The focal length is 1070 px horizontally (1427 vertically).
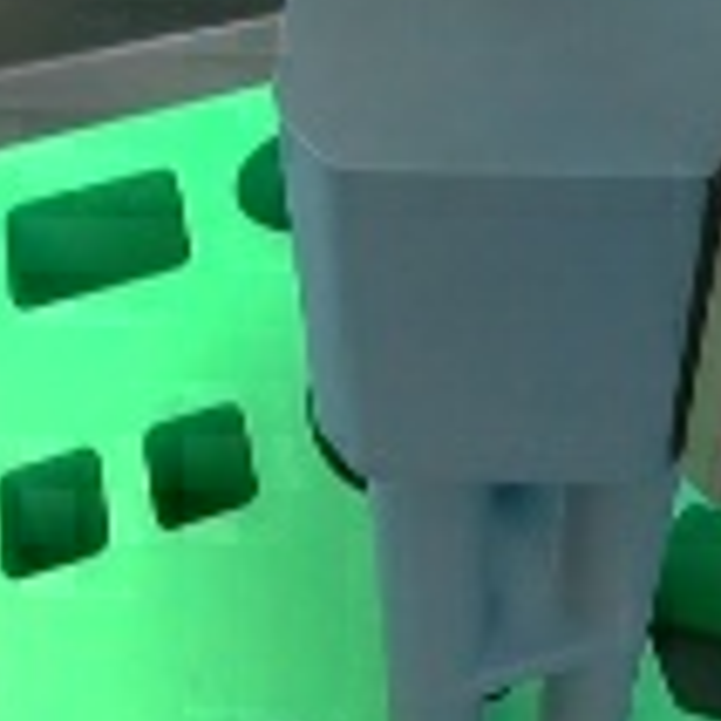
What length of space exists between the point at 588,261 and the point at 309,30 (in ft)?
0.117

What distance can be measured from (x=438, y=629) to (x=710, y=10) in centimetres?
9.0

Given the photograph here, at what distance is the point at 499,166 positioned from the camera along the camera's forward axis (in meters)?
0.106

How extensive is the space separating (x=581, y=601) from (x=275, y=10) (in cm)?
32.8

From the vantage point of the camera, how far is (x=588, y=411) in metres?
0.125

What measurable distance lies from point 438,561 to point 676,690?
0.565 feet

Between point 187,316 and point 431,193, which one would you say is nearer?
point 431,193

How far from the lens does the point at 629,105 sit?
0.356 ft

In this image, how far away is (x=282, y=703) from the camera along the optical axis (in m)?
0.258

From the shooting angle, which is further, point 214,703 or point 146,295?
point 146,295

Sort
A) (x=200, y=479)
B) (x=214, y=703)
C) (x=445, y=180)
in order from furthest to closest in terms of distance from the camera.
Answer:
1. (x=200, y=479)
2. (x=214, y=703)
3. (x=445, y=180)

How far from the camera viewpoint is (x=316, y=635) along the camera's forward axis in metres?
0.267

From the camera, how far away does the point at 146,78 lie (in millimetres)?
451

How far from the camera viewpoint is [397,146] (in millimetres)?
108

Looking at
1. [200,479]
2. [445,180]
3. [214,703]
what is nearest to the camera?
[445,180]

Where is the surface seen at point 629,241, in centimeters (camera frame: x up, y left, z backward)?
(0.9, -2.8, -10.9)

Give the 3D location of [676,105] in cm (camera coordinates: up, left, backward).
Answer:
(2.0, -3.3, -10.8)

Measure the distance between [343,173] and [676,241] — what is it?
35mm

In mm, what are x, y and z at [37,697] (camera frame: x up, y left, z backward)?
(-61, 77, -263)

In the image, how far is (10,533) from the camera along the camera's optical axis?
29.5 cm

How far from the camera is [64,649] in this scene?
0.881 feet

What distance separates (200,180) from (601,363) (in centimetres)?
24.4

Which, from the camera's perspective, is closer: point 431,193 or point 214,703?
point 431,193
